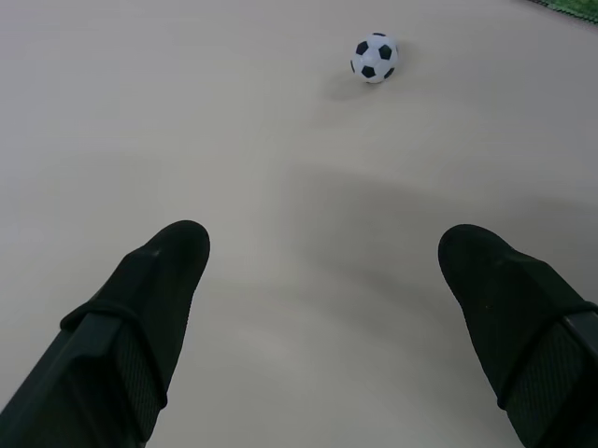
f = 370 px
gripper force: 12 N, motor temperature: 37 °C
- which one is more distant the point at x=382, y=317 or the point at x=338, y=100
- Looks like the point at x=338, y=100.
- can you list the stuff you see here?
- a toy soccer ball, two dark gripper fingers, and the edge of something green.
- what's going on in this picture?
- a gripper with two dark fingers is open over a pale, plain surface, with a small black and white soccer ball further off and a bit of something green in the top right corner.
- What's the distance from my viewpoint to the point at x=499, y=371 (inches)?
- Estimated at 3.0in.
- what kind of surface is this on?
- it's a smooth, plain, pale greyish surface with soft shadows on it.
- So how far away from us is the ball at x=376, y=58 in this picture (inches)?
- 7.7in from the camera.
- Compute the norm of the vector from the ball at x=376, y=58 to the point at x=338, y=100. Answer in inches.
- I get 1.2in.
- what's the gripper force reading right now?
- the gripper force is 12 N.
